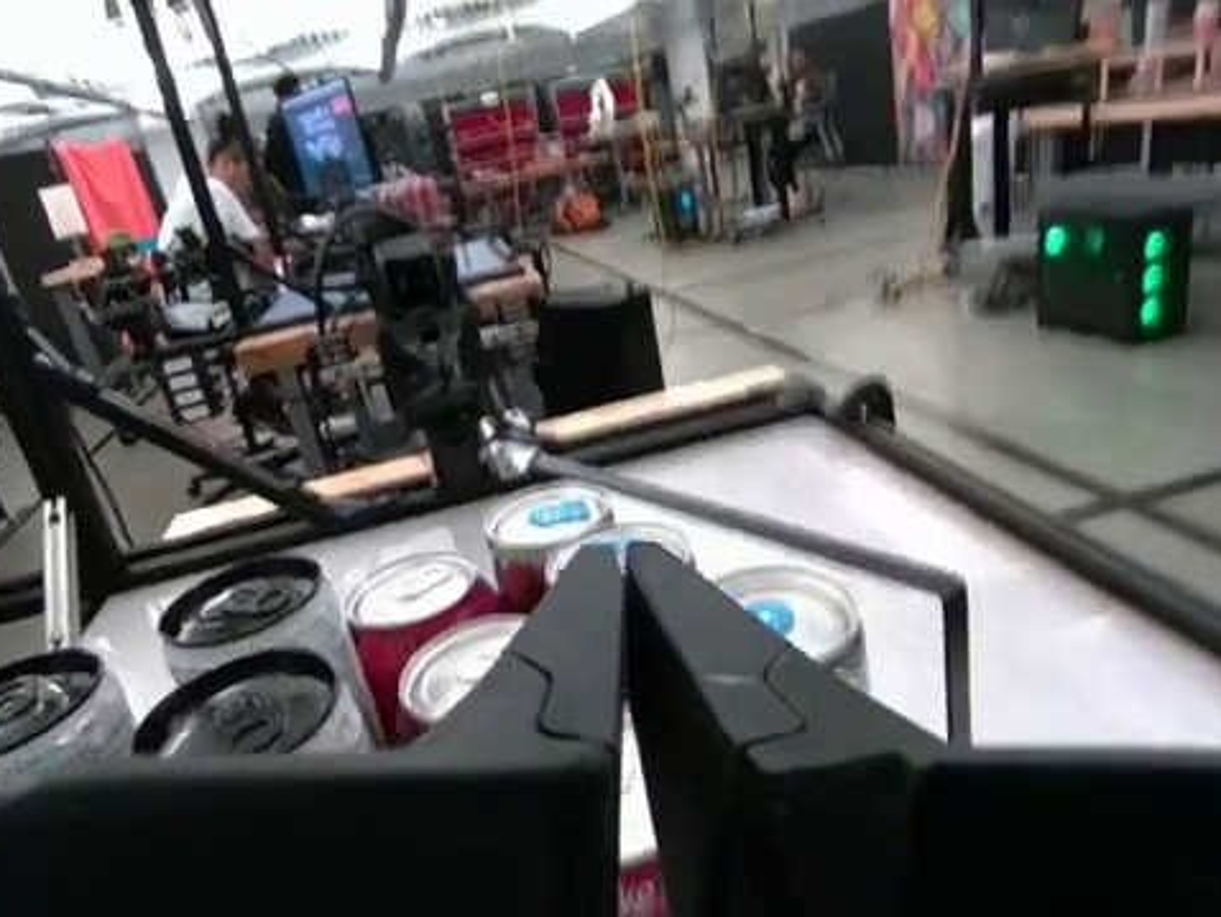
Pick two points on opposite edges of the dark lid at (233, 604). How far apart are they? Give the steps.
Physical size ≈ 5.2 cm
Endpoints: (168, 638), (314, 564)
Size in pixels = √((314 - 168)² + (638 - 564)²) = 164 px
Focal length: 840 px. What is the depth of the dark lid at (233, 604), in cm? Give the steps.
Depth = focal length × physical size / size in pixels = 840 × 5.2 / 164 = 26.6 cm
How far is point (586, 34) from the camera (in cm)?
501.8
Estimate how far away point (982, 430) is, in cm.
273.6
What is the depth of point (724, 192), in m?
5.47
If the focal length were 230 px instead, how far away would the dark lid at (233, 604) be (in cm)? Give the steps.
Depth = focal length × physical size / size in pixels = 230 × 5.2 / 164 = 7.3 cm
